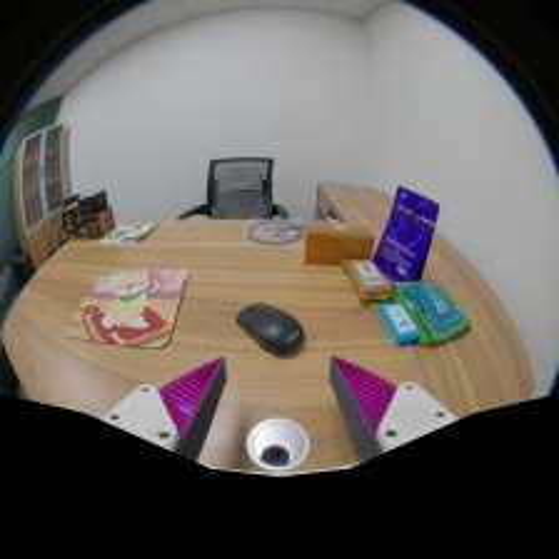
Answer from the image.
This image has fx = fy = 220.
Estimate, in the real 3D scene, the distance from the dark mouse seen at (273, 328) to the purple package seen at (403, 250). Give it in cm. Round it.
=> It's about 32cm.
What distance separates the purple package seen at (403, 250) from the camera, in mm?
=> Its depth is about 409mm.
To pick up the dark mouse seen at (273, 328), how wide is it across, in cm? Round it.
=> Best guess: 6cm.
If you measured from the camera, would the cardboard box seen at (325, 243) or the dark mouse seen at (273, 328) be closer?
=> Pretty sure it's the dark mouse.
